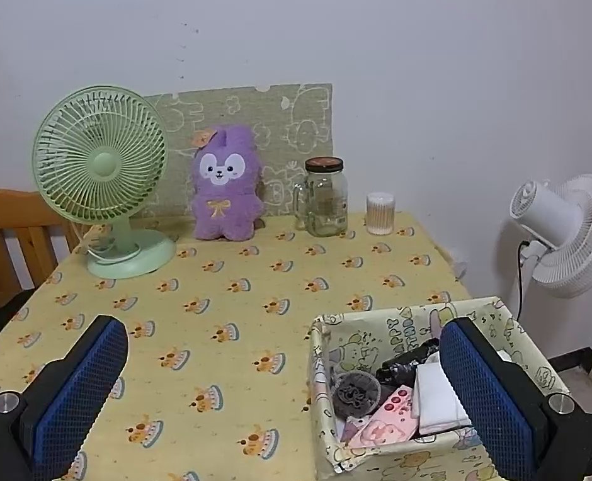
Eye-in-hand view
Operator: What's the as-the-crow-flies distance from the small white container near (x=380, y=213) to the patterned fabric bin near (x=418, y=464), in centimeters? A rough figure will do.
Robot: I get 55 centimeters.
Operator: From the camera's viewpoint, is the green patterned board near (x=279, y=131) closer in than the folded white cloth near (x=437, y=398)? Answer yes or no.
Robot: no
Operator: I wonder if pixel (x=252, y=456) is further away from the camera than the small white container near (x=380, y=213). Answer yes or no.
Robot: no
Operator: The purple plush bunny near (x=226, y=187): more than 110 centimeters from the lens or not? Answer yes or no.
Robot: no
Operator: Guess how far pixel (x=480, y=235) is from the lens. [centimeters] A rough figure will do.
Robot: I'd say 91 centimeters.
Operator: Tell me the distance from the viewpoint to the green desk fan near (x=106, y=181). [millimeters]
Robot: The camera is 516 millimeters from the green desk fan near (x=106, y=181).
